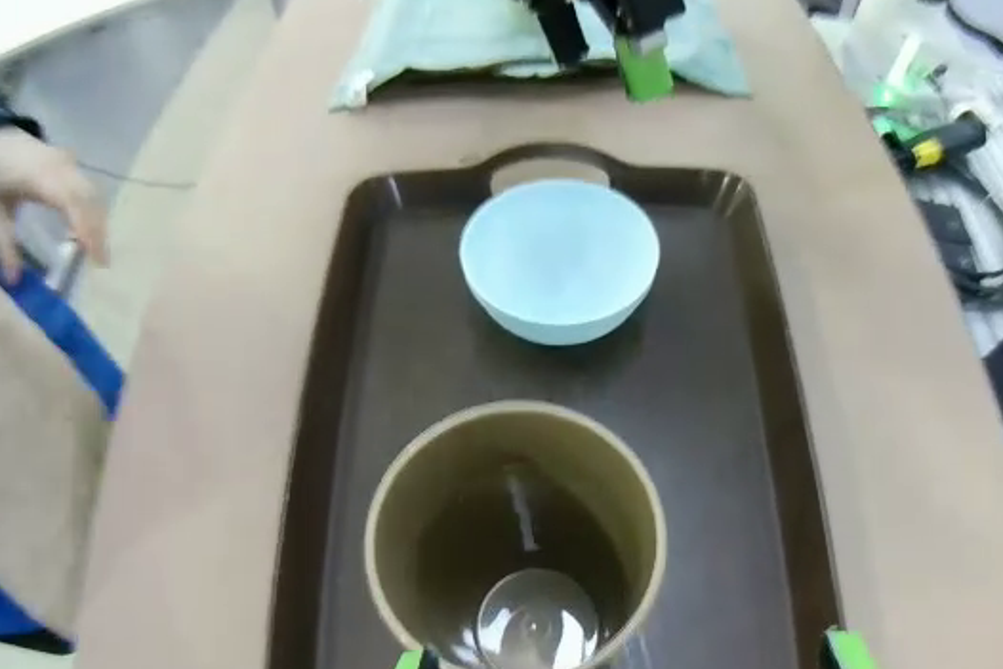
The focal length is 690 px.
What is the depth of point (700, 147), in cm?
52.0
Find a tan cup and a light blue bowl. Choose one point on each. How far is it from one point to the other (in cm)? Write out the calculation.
Tan cup: pixel (515, 530), depth ≈ 30.2 cm
Light blue bowl: pixel (559, 254), depth ≈ 38.5 cm
Offset across the image ≈ 14.6 cm
Depth offset = 38.5 - 30.2 = 8.3 cm
Distance = sqrt(offset across the image^2 + depth offset^2) = sqrt(14.6^2 + 8.3^2) = 16.8 cm
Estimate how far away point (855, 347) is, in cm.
43.3
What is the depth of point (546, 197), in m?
0.404
